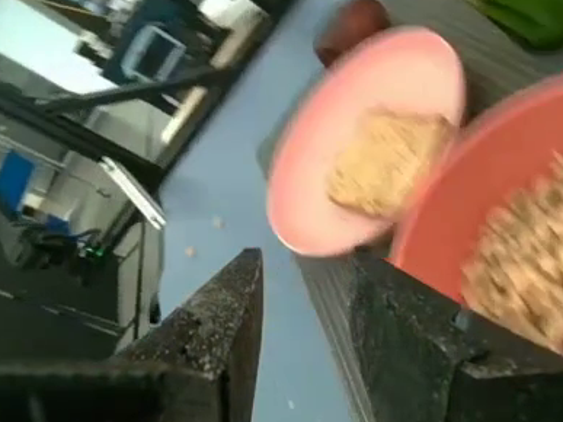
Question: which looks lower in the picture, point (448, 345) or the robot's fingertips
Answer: point (448, 345)

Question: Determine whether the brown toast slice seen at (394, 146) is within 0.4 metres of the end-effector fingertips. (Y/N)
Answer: Y

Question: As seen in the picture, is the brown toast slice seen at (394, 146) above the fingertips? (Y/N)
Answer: Y

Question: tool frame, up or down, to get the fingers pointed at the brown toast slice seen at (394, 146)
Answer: down

